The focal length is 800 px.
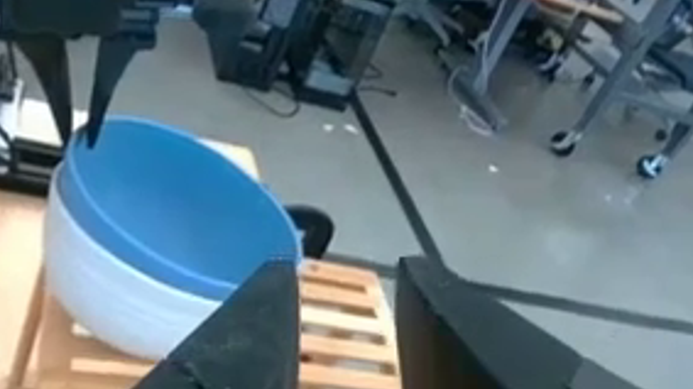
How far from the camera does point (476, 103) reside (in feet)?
12.702

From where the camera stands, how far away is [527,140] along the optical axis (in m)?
3.812

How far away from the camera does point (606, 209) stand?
353.9 centimetres

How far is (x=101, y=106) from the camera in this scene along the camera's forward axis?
0.423 metres

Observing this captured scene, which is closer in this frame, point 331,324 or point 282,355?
point 282,355

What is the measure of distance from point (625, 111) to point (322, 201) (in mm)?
2759

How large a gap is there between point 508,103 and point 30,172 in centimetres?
353.4

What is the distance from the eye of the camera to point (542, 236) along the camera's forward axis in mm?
3087

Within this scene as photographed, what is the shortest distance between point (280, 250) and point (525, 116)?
3.726m

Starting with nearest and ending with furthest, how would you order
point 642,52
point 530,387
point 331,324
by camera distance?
point 530,387
point 331,324
point 642,52

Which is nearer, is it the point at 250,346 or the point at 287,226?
the point at 250,346

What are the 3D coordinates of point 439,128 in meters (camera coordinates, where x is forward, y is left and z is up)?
(3.540, -0.398, 0.297)

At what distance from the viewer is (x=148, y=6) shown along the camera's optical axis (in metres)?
0.400

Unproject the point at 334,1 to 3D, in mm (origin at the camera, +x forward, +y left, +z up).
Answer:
(3123, 55, 772)

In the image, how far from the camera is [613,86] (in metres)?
3.671

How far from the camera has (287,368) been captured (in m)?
0.079

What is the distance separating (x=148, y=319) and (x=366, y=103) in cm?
308.8

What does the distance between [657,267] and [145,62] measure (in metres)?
2.160

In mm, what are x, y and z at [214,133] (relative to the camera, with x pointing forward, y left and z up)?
(2754, 471, 218)

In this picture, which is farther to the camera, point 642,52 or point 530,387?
point 642,52

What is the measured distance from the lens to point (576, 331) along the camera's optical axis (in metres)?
2.643

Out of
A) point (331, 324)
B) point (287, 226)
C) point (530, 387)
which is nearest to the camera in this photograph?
point (530, 387)

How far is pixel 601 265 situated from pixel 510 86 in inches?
60.23
